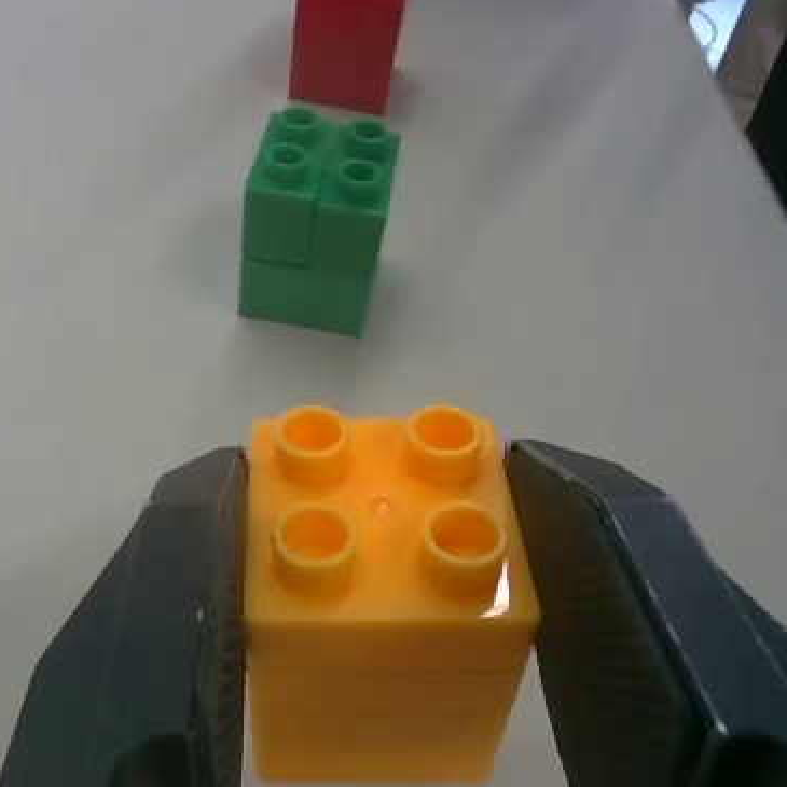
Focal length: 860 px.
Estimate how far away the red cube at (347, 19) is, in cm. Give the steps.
Real size ≈ 3.0 cm
Endpoints: (296, 10), (400, 29)
Apparent size = √((400 − 296)² + (29 − 10)²) = 106 px
Depth = focal length × real size / apparent size = 860 × 3.0 / 106 = 24.3 cm
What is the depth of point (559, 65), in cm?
27.8
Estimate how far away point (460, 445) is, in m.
0.102
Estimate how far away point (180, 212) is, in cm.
22.3
